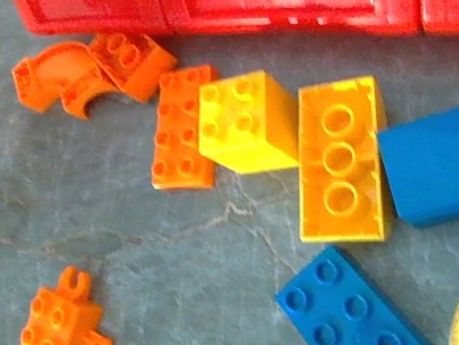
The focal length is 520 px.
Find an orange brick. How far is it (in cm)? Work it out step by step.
Position in the image: (178, 168)
Endpoints: (183, 188), (184, 69)
Span in the image = √((184 - 183)² + (188 - 69)²) = 119 px
Real span ≈ 6.4 cm
Depth = focal length · real span / span in the image = 520 · 6.4 / 119 = 28.0 cm
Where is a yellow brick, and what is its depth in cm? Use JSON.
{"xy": [248, 115], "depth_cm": 20.9}
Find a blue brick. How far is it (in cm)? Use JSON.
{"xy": [348, 321], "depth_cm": 18.6}
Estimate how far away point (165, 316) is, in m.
0.25
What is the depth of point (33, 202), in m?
0.33
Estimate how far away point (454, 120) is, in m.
0.17
